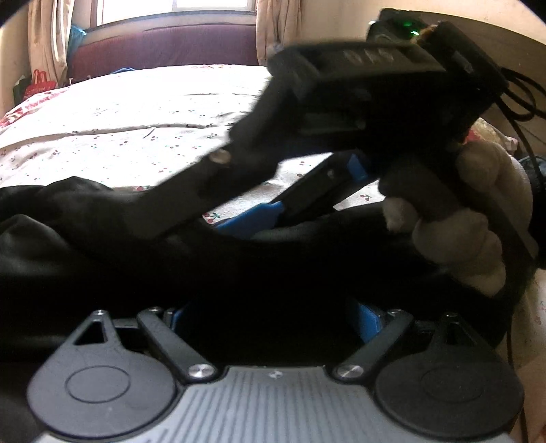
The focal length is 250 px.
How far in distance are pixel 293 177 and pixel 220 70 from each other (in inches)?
30.50

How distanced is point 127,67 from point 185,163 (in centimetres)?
195.4

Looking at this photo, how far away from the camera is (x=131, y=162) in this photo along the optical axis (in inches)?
9.74

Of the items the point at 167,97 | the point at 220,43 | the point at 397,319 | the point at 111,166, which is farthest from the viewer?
the point at 220,43

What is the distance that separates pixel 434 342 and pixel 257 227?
4.65 inches

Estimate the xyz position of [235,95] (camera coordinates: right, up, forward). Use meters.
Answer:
(-0.083, 0.303, 0.484)

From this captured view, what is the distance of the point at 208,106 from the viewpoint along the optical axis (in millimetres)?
413

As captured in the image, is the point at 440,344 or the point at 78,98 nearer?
the point at 440,344

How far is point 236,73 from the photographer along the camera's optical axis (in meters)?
0.72

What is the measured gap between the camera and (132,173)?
0.23 meters

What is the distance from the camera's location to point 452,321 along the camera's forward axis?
0.245 ft

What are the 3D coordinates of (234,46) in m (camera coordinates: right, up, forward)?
(-0.315, 1.485, 1.565)

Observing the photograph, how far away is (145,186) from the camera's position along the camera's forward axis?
0.21 meters

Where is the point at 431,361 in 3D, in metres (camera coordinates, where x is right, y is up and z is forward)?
(0.045, -0.036, 0.057)

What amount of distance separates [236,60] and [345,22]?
3.407 ft

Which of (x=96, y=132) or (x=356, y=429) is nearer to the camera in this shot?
(x=356, y=429)

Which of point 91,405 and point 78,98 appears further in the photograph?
point 78,98

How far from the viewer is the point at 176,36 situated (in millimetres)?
1401

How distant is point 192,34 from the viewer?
1.43 meters

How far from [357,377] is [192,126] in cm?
38.1

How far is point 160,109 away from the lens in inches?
15.34

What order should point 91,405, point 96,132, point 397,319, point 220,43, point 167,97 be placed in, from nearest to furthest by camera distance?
point 91,405, point 397,319, point 96,132, point 167,97, point 220,43
